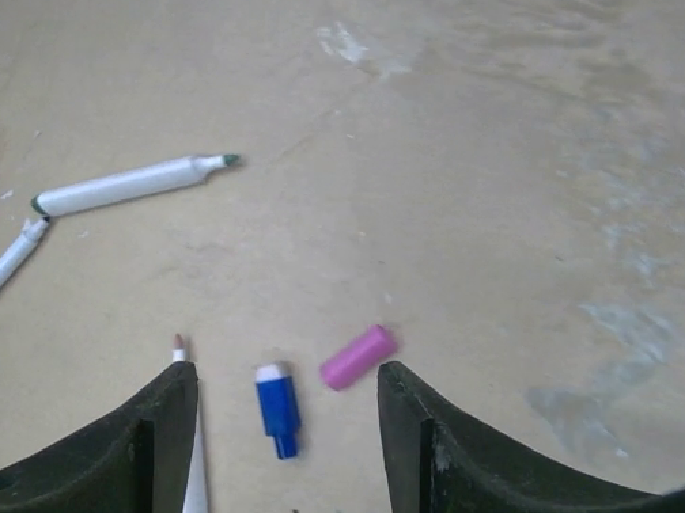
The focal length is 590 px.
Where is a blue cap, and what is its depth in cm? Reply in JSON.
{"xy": [275, 383], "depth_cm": 24.1}
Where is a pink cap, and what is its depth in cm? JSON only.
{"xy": [367, 350], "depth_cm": 23.1}
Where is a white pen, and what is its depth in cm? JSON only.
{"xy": [27, 240], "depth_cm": 29.4}
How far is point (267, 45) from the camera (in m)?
0.256
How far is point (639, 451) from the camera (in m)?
0.204
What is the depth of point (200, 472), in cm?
26.2
